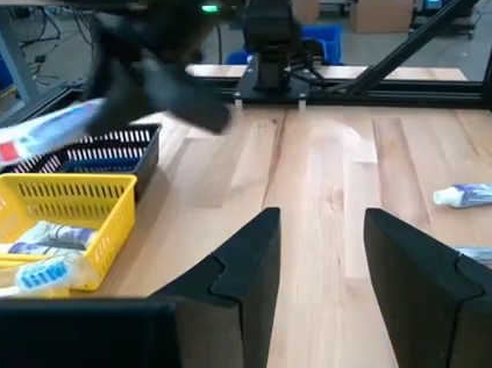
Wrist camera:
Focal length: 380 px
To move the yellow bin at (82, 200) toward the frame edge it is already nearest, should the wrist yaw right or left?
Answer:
right
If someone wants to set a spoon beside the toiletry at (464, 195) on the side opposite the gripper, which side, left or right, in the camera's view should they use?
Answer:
right
